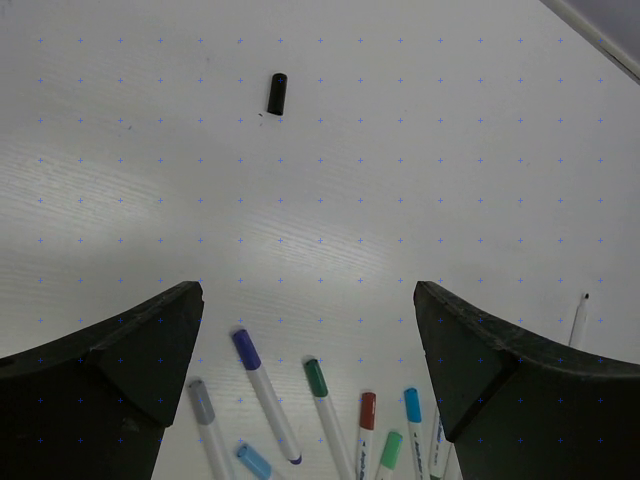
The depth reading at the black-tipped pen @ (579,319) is 497 millimeters.
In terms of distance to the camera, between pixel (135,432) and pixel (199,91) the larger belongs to pixel (199,91).
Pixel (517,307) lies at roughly 446 millimeters from the camera.
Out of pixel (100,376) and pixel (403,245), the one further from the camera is pixel (403,245).
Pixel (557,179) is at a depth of 475 millimeters.
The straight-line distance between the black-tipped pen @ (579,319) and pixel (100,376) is 565 millimeters.
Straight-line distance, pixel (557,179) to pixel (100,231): 492 millimeters.
